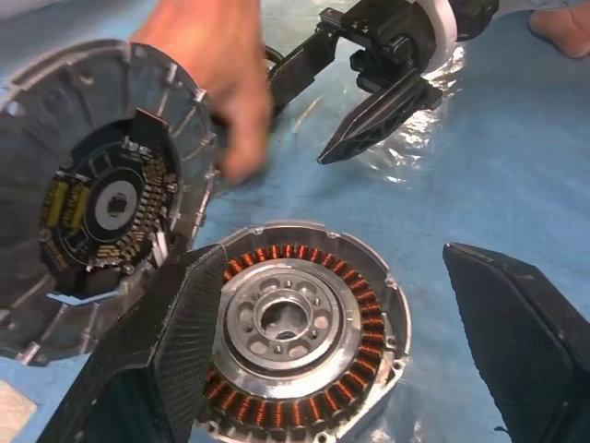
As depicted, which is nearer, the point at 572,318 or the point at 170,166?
the point at 572,318

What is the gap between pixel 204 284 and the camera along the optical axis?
8.4 centimetres

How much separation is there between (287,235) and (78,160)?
98mm

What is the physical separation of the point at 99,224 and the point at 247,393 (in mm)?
74

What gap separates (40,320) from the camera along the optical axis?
3.64 inches

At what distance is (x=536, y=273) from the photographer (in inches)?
2.95

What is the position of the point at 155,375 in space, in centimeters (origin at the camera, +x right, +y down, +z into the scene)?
(-2.3, 2.5, 5.9)

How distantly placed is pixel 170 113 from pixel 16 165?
4.9 centimetres

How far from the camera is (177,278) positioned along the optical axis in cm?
7.5

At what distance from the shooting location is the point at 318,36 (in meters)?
0.245

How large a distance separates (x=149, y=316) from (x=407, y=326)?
97 mm

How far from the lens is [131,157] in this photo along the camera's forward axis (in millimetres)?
110

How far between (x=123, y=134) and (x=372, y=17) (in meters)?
0.179

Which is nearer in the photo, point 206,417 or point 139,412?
point 139,412

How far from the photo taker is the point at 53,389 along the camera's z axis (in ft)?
0.508

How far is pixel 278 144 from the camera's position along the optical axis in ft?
0.904

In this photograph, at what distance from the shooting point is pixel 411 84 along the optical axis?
21.3cm

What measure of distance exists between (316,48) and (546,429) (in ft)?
0.805

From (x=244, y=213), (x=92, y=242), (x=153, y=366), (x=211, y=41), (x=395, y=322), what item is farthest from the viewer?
(x=244, y=213)

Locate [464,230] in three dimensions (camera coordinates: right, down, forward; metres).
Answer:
(0.100, 0.003, 0.216)

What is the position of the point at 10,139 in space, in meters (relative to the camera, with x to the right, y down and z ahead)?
(-0.057, -0.017, 0.072)

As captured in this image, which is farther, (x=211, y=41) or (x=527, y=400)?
(x=211, y=41)

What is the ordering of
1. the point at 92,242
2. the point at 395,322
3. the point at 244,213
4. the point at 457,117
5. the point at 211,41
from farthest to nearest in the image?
the point at 457,117 > the point at 244,213 > the point at 211,41 > the point at 395,322 > the point at 92,242
